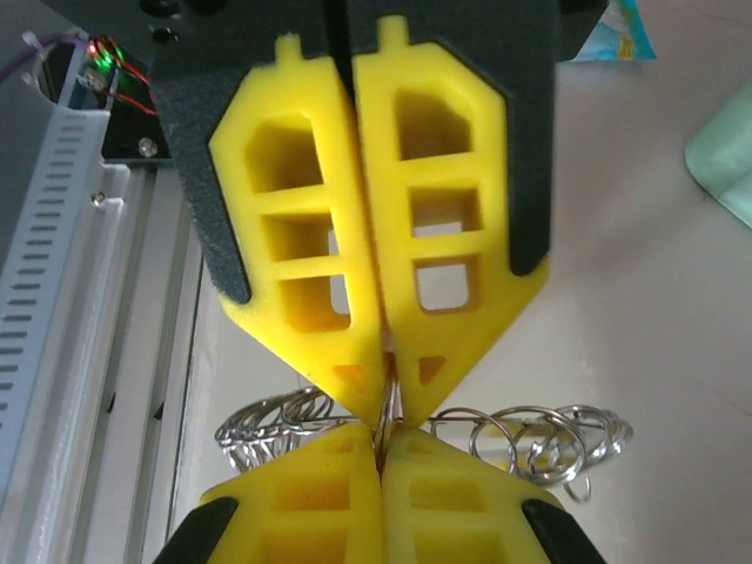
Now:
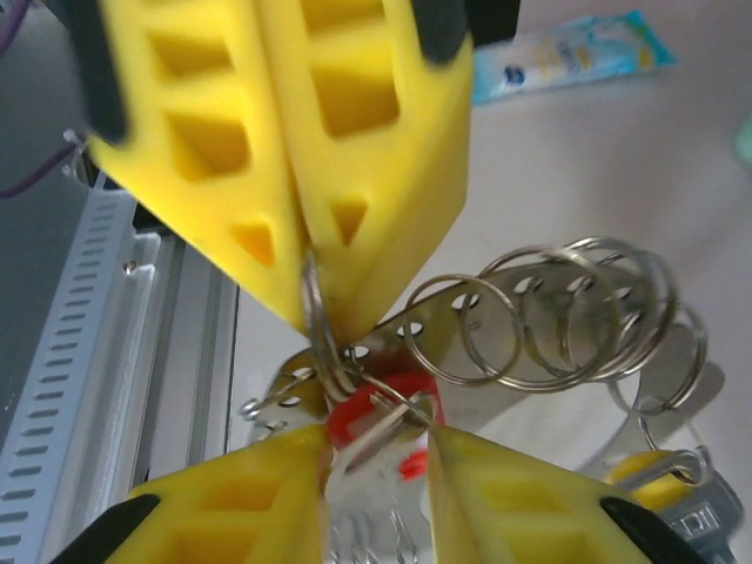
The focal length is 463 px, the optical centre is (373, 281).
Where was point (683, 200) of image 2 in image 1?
[628, 199]
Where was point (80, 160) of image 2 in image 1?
[40, 70]
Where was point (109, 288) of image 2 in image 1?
[77, 217]
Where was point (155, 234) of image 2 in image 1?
[125, 166]
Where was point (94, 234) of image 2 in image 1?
[59, 157]
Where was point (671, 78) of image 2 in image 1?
[647, 71]
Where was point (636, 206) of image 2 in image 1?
[586, 199]
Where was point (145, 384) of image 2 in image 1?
[112, 317]
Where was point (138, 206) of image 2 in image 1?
[107, 133]
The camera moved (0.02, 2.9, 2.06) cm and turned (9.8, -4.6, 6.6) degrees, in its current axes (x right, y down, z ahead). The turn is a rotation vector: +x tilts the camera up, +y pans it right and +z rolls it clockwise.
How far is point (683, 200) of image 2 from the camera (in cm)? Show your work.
Match in image 1: (628, 199)
Lens distortion: small
With the camera's turn undone = (628, 199) rotated by (-9.8, 4.6, -6.6) degrees = (666, 245)
Shift in y = 245 - 200 = 45 px
Pixels from centre = 245 - 281 = -36 px
Depth = (focal length * move down - pixels from centre * move ahead) / shift = (463 * 2.9 - (-36) * 2.06) / 45 = (1342.7 - (-74.16)) / 45 = 1416.86 / 45 = 31.5 cm
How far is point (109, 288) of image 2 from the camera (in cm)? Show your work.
Match in image 1: (77, 217)
Lens distortion: small
With the camera's turn undone = (77, 217) rotated by (-9.8, 4.6, -6.6) degrees = (127, 328)
Shift in y = 328 - 288 = 40 px
Pixels from centre = 328 - 281 = 47 px
Depth = (focal length * move down - pixels from centre * move ahead) / shift = (463 * 2.9 - 47 * 2.06) / 40 = (1342.7 - 96.82) / 40 = 1245.88 / 40 = 31.1 cm
